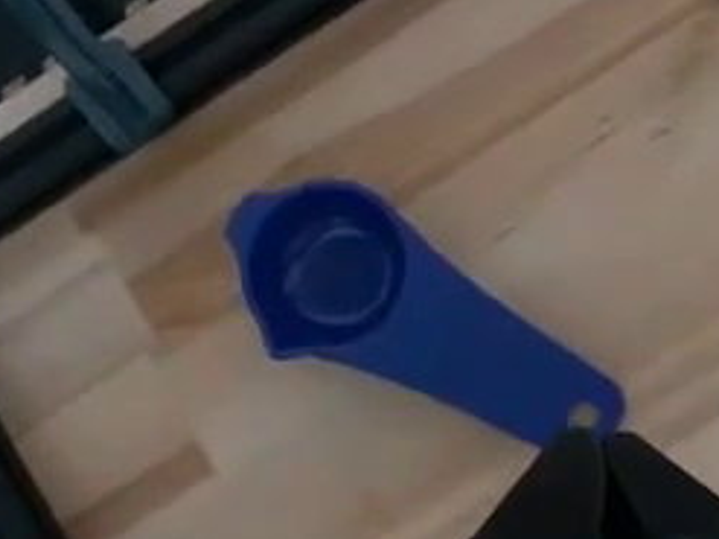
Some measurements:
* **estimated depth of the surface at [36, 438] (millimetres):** 339
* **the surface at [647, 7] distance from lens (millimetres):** 304
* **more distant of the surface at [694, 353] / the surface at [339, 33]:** surface at [339, 33]
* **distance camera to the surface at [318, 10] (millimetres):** 325
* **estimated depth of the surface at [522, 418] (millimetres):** 286
